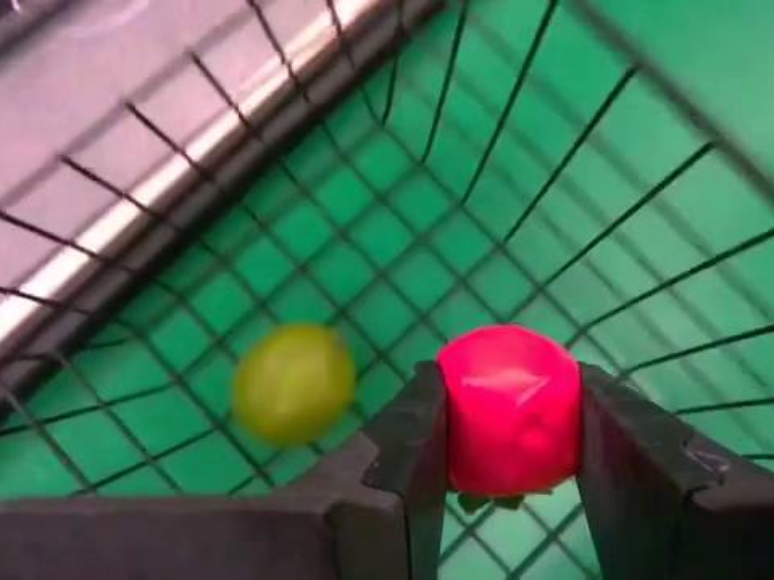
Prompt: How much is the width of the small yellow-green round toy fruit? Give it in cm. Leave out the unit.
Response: 4.7

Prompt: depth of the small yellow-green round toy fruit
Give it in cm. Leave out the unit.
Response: 20.0

